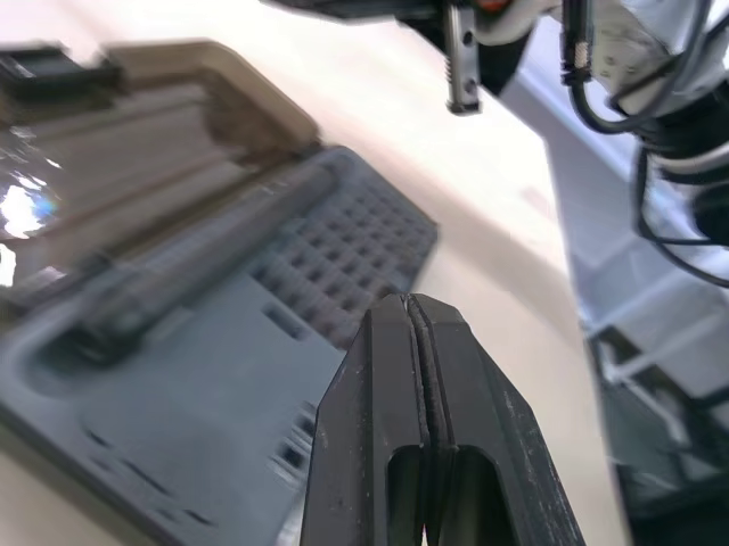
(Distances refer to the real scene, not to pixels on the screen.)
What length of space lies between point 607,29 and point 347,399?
269mm

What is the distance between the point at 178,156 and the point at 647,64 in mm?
251

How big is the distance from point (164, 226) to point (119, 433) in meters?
0.078

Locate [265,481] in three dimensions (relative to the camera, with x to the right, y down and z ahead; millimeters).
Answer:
(-28, 58, 125)

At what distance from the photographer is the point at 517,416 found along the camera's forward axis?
0.209 feet

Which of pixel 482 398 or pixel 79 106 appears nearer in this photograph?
pixel 482 398

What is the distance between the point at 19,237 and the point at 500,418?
0.143 metres

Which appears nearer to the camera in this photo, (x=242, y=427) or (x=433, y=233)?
(x=242, y=427)

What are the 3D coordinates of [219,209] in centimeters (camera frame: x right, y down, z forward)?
(-5.9, -2.6, 18.3)

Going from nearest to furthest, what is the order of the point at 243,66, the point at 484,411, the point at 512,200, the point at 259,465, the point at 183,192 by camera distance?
the point at 484,411 → the point at 259,465 → the point at 183,192 → the point at 243,66 → the point at 512,200

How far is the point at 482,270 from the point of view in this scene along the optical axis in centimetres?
30.6

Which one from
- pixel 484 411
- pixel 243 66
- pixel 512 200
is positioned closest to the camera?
pixel 484 411

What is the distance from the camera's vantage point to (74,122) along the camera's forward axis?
173 millimetres

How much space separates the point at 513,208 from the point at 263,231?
0.297 m

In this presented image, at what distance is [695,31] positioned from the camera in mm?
224

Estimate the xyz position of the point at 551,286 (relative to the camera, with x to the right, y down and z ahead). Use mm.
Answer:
(149, 10, 358)

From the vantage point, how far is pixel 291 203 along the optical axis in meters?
0.207

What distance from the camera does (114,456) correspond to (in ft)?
0.355

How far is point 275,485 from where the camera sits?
0.126 m

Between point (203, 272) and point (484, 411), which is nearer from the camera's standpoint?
point (484, 411)

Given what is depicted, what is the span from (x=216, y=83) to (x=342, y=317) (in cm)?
15.5

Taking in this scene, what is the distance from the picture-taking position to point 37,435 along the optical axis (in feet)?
0.342

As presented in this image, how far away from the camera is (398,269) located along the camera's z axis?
0.227 meters
